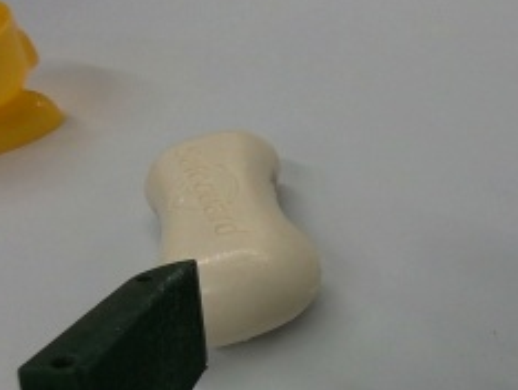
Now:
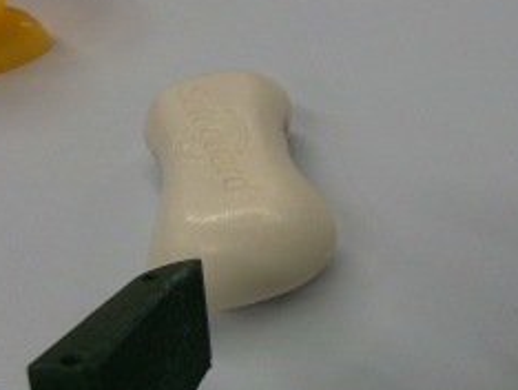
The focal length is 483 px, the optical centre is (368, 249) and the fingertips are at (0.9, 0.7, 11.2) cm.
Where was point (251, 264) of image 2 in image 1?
[241, 301]
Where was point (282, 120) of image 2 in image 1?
[270, 173]
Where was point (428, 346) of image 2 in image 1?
[417, 374]
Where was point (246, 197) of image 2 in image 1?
[236, 240]
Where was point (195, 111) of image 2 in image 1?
[190, 168]
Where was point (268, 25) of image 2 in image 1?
[261, 92]
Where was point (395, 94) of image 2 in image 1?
[379, 146]
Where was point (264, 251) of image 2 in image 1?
[253, 288]
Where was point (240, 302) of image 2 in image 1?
[233, 338]
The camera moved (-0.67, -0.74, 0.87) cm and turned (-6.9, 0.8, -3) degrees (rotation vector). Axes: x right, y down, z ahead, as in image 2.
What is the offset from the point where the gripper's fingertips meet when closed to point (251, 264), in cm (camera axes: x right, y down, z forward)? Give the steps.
Match in image 1: (241, 301)
Lens distortion: small
Without the rotation = (241, 301) rotated by (6.9, -0.8, 3) degrees = (233, 236)
Disparity in y = 236 - 264 = -28 px
Pixels from centre = 236 - 249 = -13 px
Depth = (focal length × move down - pixels from centre × move ahead) / disparity = (483 × (-0.74) - (-13) × 0.87) / (-28) = (-357.42 - (-11.31)) / (-28) = -346.11 / (-28) = 12.4 cm
Right of the camera = (x - centre x) × depth / focal length = (251 - 368) × 12.4 / 483 = -3.0 cm
Down from the camera = (y - centre y) × depth / focal length = (264 - 249) × 12.4 / 483 = 0.4 cm
From the fingertips = (right, down, depth) - fingertips = (-3.0, 0.4, 12.4) - (0.9, 0.7, 11.2) = (-3.9, -0.3, 1.2) cm
Between the fingers? maybe
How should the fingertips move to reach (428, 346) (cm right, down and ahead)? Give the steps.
Match in image 1: (417, 374)
Lens distortion: small
Without the rotation = (417, 374) rotated by (6.9, -0.8, 3) degrees = (404, 316)
Disparity in y = 316 - 346 = -30 px
Pixels from centre = 316 - 249 = 67 px
Depth = (focal length × move down - pixels from centre × move ahead) / disparity = (483 × (-0.74) - 67 × 0.87) / (-30) = (-357.42 - 58.29) / (-30) = -415.71 / (-30) = 13.9 cm
Right of the camera = (x - centre x) × depth / focal length = (428 - 368) × 13.9 / 483 = 1.7 cm
Down from the camera = (y - centre y) × depth / focal length = (346 - 249) × 13.9 / 483 = 2.8 cm
From the fingertips = (right, down, depth) - fingertips = (1.7, 2.8, 13.9) - (0.9, 0.7, 11.2) = (0.8, 2.1, 2.7) cm
Between the fingers? no
